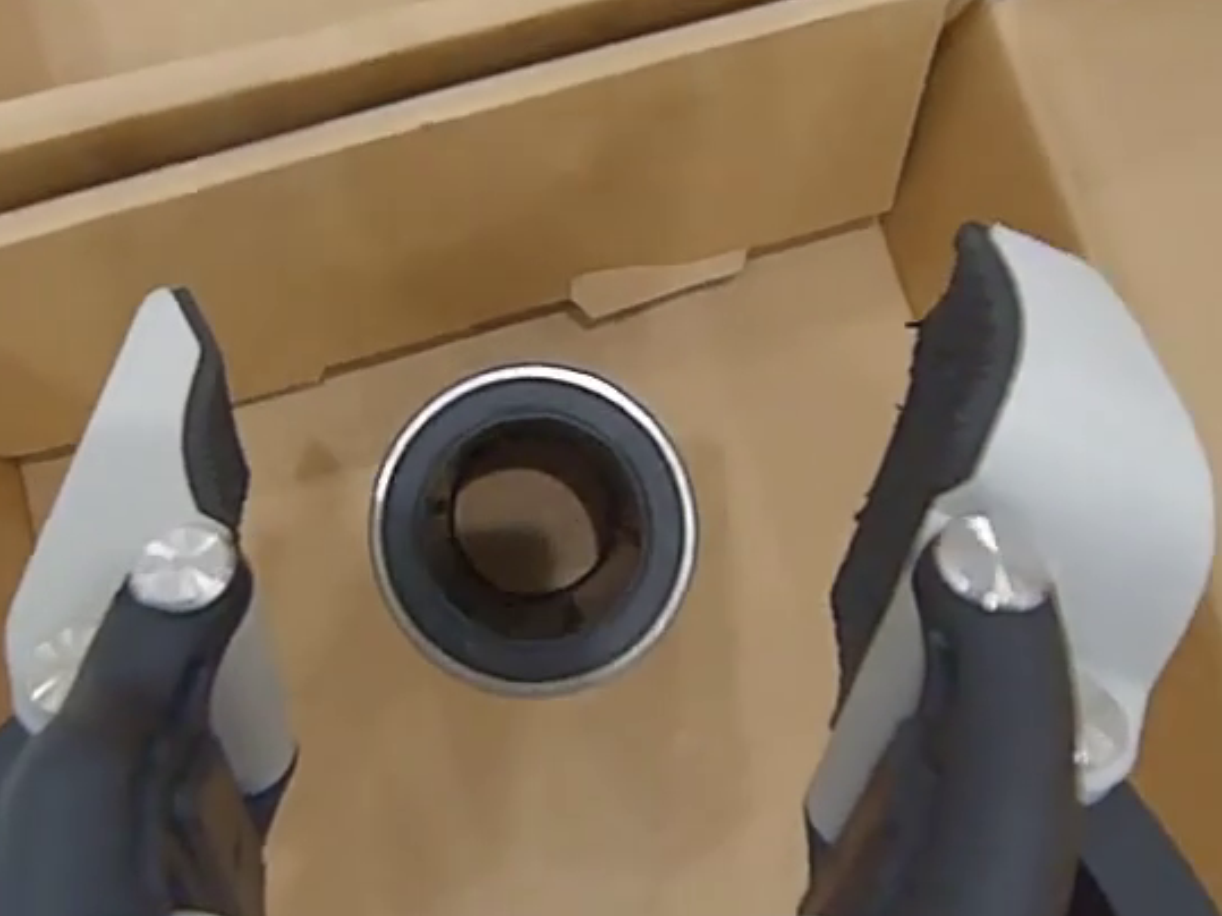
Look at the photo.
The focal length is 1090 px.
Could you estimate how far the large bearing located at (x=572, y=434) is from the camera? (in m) Approx. 0.175 metres
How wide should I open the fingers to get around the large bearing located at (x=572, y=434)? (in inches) Approx. 2.0 inches
